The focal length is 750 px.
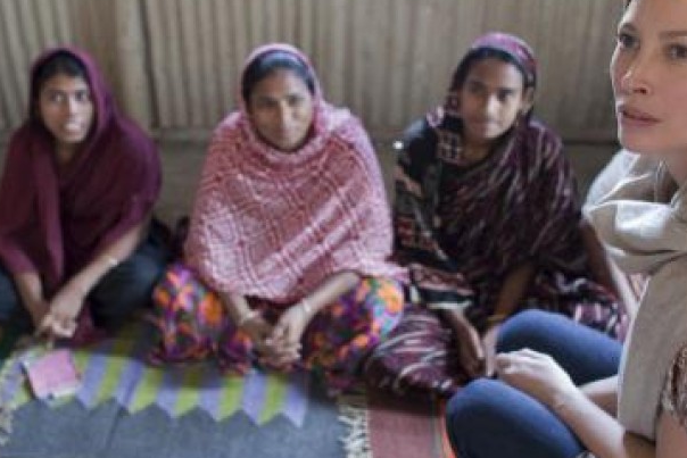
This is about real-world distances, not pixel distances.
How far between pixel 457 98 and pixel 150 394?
1.21 m

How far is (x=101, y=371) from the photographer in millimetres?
2209

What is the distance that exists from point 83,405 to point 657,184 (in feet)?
5.23

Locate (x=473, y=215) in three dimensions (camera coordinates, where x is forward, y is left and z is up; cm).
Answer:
(226, -39, 4)

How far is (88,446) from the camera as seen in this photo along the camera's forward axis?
1965 mm

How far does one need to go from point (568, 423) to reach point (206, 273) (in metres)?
1.27

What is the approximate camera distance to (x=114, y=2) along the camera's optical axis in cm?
319

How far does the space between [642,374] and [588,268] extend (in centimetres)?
129

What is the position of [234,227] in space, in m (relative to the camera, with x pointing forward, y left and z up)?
(2.29, 0.33, 0.01)

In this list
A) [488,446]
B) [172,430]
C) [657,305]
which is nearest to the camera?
[657,305]

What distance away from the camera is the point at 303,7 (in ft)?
10.7

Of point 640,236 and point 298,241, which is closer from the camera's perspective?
point 640,236

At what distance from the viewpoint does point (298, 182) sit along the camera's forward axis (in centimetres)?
223

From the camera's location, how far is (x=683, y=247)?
0.98 m

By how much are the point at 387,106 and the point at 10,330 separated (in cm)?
194

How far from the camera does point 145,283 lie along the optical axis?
7.76ft

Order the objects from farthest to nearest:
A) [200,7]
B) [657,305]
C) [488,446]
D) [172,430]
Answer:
[200,7] → [172,430] → [488,446] → [657,305]

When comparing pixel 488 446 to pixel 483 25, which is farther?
pixel 483 25

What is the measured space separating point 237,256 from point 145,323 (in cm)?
41

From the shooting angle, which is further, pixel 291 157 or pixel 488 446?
pixel 291 157

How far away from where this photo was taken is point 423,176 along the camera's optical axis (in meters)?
2.24

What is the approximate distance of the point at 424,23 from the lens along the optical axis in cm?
328

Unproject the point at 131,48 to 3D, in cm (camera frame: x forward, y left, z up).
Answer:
(329, 94, 81)
